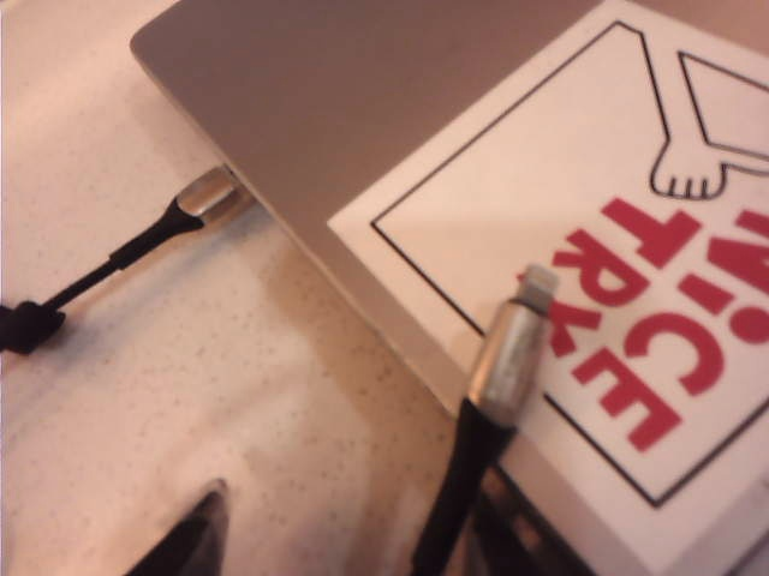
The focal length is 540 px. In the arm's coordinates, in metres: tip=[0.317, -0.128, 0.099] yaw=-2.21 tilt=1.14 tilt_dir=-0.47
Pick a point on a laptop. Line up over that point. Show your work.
Laptop: pixel (350, 108)
Spot straight below the gripper: (379, 529)
Gap right in the picture ≈ -0.002 m
Gap up in the picture ≈ 0.098 m
Picture right, in the arm's axes = (cos(yaw), sin(yaw)) = (cos(-2.21), sin(-2.21)) = (-0.597, -0.803)
Picture up, in the arm's axes = (-sin(yaw), cos(yaw)) = (0.803, -0.597)
Move = gap right × picture right + gap up × picture up = -0.002 × (-0.597, -0.803) + 0.098 × (0.803, -0.597) = (0.080, -0.057) m
New position = tip + move = (0.317, -0.128) + (0.080, -0.057) = (0.397, -0.185) m
Distance to move = √(0.080² + (-0.057)²) = 0.098 m
Lined up before the move (within 0.02 m)? 0.098 ≥ 0.02, so no
